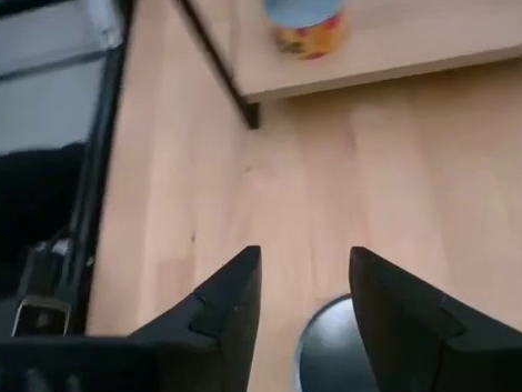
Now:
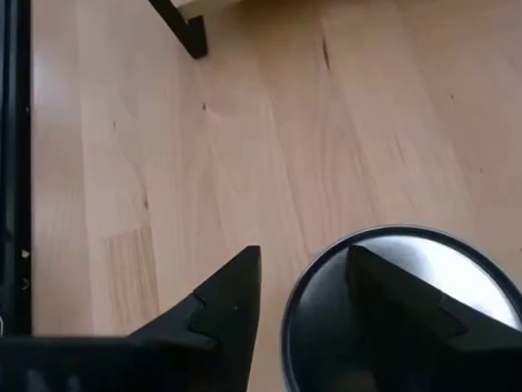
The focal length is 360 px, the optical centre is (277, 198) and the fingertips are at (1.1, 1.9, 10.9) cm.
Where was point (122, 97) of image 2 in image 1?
[187, 151]
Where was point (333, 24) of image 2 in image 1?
[359, 120]
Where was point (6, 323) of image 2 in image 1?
[68, 317]
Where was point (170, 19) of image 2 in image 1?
[236, 104]
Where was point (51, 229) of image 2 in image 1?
[114, 247]
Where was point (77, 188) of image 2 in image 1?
[140, 217]
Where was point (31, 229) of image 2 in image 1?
[98, 244]
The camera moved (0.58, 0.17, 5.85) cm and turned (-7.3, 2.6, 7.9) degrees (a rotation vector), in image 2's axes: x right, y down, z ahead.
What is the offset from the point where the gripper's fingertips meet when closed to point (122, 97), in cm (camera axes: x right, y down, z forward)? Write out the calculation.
Match in image 1: (187, 151)
Lens distortion: small
Corrected for the turn = (187, 151) rotated by (7.3, -2.6, -7.9) degrees = (158, 117)
Disparity in x = 158 - 122 = 36 px
Pixels from centre = 158 - 277 = -119 px
Depth = (focal length * move right - pixels from centre * move ahead) / disparity = (360 * 0.58 - (-119) * 5.85) / 36 = (208.8 - (-696.15)) / 36 = 904.95 / 36 = 25.1 cm
Right of the camera ~ -10.9 cm
Down from the camera ~ -7.2 cm
Offset = (right, down, depth) - fingertips = (-10.9, -7.2, 25.1) - (1.1, 1.9, 10.9) = (-12.0, -9.1, 14.2) cm
Would closing now pinch that exact spot? no
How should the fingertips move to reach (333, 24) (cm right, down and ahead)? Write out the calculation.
Match in image 1: (359, 120)
Lens distortion: small
Corrected for the turn = (359, 120) rotated by (7.3, -2.6, -7.9) degrees = (330, 61)
Disparity in y = 61 - 24 = 37 px
Pixels from centre = 61 - 198 = -137 px
Depth = (focal length * move down - pixels from centre * move ahead) / disparity = (360 * 0.17 - (-137) * 5.85) / 37 = (61.2 - (-801.45)) / 37 = 862.65 / 37 = 23.3 cm
Right of the camera ~ 3.7 cm
Down from the camera ~ -11.4 cm
Offset = (right, down, depth) - fingertips = (3.7, -11.4, 23.3) - (1.1, 1.9, 10.9) = (2.6, -13.3, 12.4) cm
Would closing now pinch that exact spot? no
